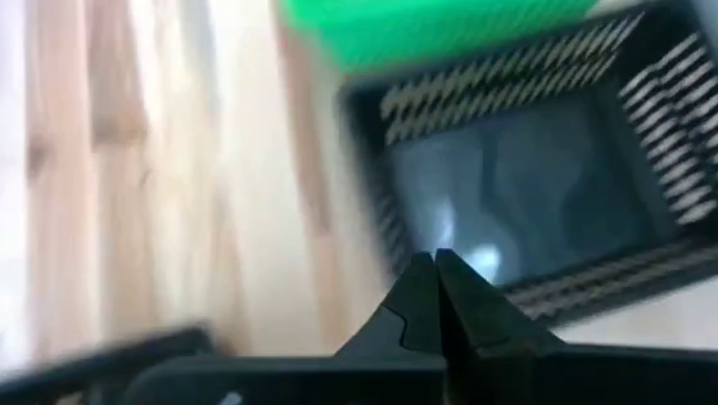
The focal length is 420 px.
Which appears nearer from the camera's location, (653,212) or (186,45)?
(653,212)

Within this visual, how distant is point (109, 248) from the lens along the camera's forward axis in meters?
0.27

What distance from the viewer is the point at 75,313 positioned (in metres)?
0.26

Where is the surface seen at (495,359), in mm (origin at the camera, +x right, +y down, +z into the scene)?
(19, 22, 58)

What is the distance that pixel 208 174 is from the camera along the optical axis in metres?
0.27

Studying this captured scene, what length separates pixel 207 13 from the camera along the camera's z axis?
29.3 cm

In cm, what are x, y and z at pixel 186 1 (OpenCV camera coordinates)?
(-12.1, -14.2, 29.7)

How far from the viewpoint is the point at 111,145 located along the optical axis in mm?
280

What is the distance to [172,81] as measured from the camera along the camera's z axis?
28.5cm

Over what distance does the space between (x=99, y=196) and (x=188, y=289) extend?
0.09m

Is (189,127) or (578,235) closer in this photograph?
(578,235)

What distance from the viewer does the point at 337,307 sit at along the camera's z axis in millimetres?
244

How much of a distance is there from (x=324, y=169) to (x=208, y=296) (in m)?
0.10

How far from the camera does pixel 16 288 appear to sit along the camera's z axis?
0.877 feet

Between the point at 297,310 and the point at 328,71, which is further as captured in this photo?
the point at 328,71

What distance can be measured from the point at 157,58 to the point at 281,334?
0.20 meters

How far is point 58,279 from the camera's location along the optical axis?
0.872ft

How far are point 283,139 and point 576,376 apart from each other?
0.25 metres

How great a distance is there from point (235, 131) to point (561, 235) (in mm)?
212

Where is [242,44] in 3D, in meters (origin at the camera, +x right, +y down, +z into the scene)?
(-0.079, -0.108, 0.286)

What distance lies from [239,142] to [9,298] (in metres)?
0.17
